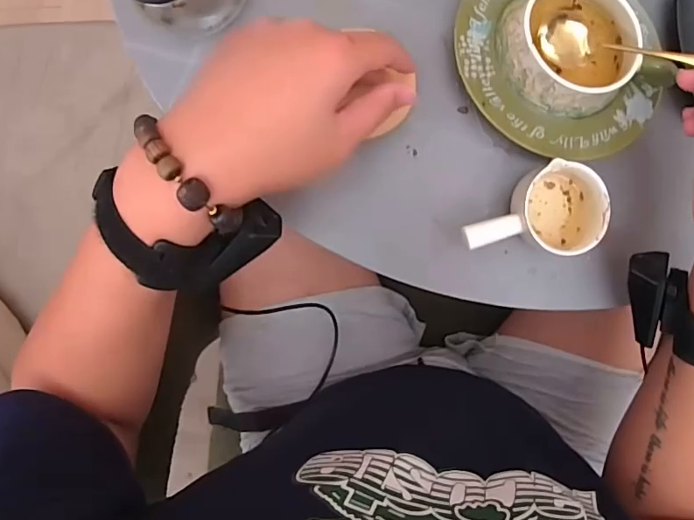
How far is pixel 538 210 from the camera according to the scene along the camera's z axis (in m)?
0.373

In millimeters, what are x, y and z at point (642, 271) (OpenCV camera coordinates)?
(196, 7, 319)

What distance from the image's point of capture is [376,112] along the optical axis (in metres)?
0.299

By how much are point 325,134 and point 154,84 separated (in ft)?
0.732

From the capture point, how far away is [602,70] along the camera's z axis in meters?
0.345

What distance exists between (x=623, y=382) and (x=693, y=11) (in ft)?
1.212

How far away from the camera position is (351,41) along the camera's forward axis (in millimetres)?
264

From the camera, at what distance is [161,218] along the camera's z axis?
0.853 feet

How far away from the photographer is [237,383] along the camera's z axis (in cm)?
57.0

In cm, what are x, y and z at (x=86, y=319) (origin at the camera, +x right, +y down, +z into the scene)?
(-15.5, 3.4, 29.3)

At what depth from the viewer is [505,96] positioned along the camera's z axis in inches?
14.01

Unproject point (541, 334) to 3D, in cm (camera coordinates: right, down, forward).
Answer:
(21.9, 8.3, 57.4)

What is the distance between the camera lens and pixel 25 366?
312 mm

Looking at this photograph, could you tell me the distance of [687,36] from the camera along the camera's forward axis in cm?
33.4
